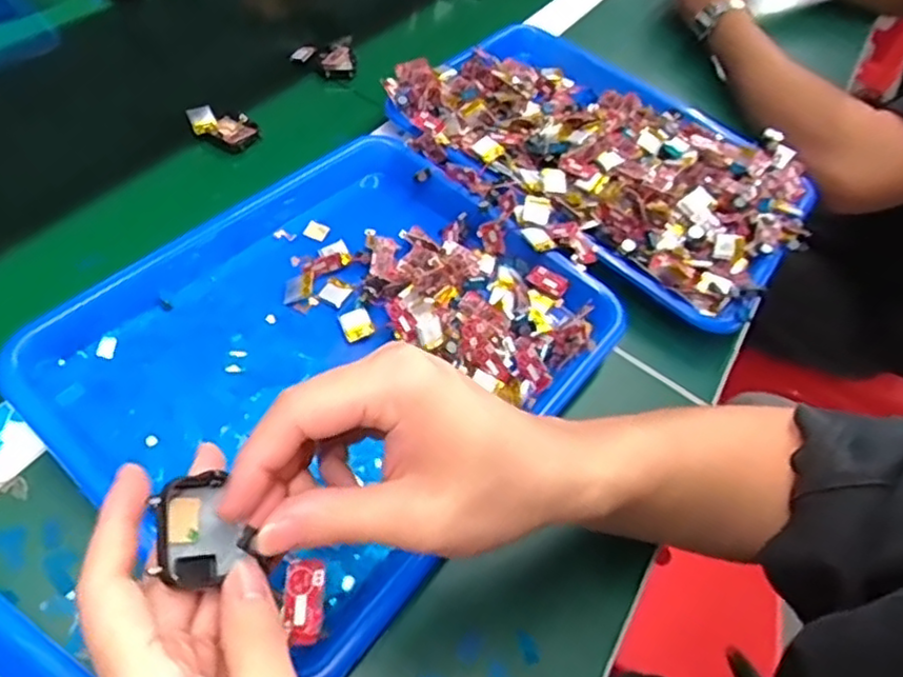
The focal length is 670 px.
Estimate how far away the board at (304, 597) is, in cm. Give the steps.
Opposite edges: (305, 559), (300, 646)
Real span ≈ 3.3 cm
Apparent span = √((305 − 300)² + (646 − 559)²) = 87 px
Depth = focal length × real span ÷ apparent span = 670 × 3.3 ÷ 87 = 25.4 cm
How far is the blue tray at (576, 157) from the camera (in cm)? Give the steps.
Opposite edges: (395, 67), (764, 285)
Real span ≈ 37.3 cm
Apparent span = √((764 − 395)² + (285 − 67)²) = 429 px
Depth = focal length × real span ÷ apparent span = 670 × 37.3 ÷ 429 = 58.3 cm
